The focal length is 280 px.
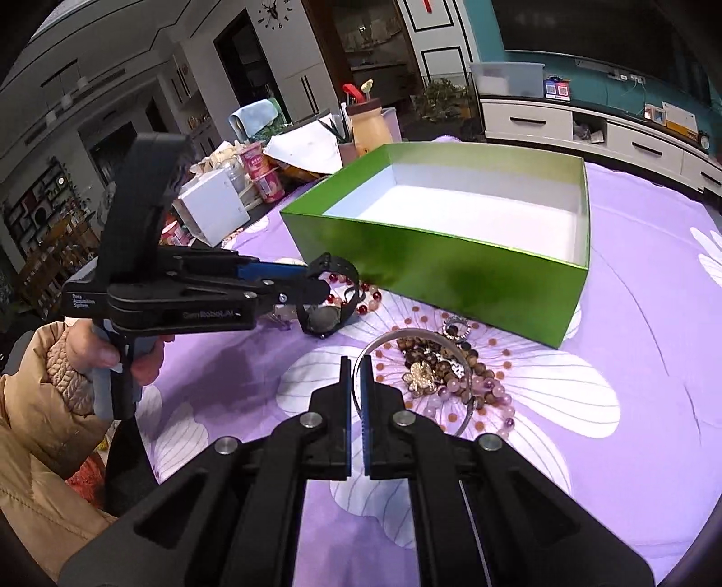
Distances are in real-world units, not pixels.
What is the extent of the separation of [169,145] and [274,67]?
3.346 metres

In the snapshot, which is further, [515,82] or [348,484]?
[515,82]

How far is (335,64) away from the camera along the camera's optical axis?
6.530 feet

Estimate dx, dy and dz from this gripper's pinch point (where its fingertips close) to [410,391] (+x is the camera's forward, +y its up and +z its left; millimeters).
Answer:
(45, -28, -35)

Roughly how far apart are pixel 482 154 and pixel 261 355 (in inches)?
13.06

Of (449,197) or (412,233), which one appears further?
(449,197)

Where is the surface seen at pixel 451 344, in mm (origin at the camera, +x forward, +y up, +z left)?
(135, -26, -48)

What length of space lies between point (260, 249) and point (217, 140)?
3.787 m

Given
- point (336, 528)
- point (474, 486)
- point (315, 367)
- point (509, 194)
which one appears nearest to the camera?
point (474, 486)

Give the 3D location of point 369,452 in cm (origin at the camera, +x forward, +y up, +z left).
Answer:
(7.1, -4.6, -0.4)

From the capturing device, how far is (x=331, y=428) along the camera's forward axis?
8.2cm

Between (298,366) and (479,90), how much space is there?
189.3cm

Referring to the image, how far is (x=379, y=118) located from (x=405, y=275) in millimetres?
344

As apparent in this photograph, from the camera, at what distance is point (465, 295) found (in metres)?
0.187

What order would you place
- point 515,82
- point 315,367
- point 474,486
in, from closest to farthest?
point 474,486 < point 315,367 < point 515,82

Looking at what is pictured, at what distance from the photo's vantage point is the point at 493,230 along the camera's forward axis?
0.874ft

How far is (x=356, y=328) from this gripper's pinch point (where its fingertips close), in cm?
10.3

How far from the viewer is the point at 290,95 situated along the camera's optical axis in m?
2.464

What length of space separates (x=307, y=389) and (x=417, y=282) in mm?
119

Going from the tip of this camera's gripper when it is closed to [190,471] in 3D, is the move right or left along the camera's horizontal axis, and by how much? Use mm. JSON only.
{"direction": "left", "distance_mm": 45}

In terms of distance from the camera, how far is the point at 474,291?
178 millimetres

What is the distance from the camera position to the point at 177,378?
0.249 metres

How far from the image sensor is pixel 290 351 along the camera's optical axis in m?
0.234

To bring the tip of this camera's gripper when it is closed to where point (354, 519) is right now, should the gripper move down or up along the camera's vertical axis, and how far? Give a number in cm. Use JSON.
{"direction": "down", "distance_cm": 9.5}

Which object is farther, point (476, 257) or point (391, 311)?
point (391, 311)

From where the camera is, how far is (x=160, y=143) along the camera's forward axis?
9.4 centimetres

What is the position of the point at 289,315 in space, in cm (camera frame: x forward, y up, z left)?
(25.7, -2.1, 6.3)
